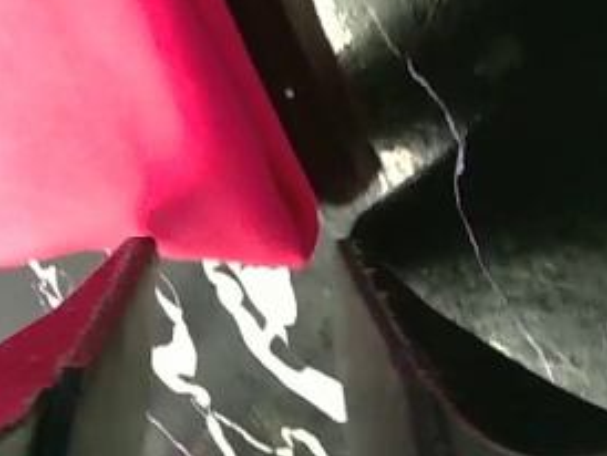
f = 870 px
The estimated depth of the spot at pixel (233, 439) from the camera is 0.217 m.
Along the camera's viewing axis, the spot at pixel (561, 255) is 0.129 m out.
The z-distance from the camera to the spot at pixel (282, 330) is 0.179 m.
Seen from the camera, the spot at pixel (362, 105) lies at a depth of 0.132 m.
